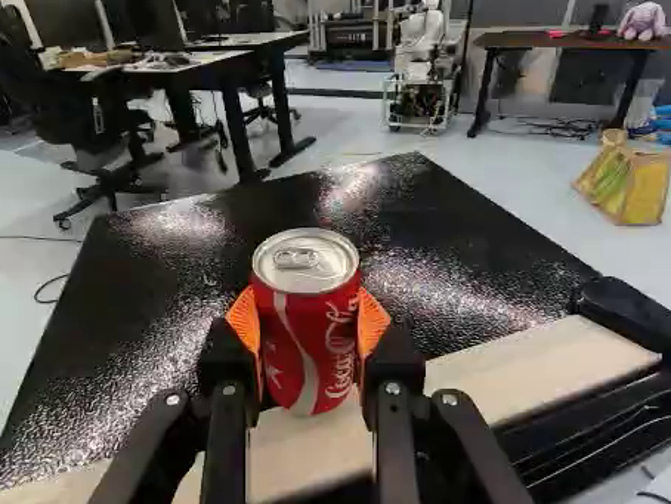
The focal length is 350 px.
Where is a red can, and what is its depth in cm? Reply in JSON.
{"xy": [311, 348], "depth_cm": 18.3}
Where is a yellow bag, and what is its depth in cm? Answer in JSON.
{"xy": [628, 184], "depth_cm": 161.1}
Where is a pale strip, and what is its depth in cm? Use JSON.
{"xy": [563, 365], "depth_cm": 23.3}
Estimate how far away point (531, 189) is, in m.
2.005
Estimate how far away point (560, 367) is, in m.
0.232
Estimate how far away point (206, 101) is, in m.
4.060
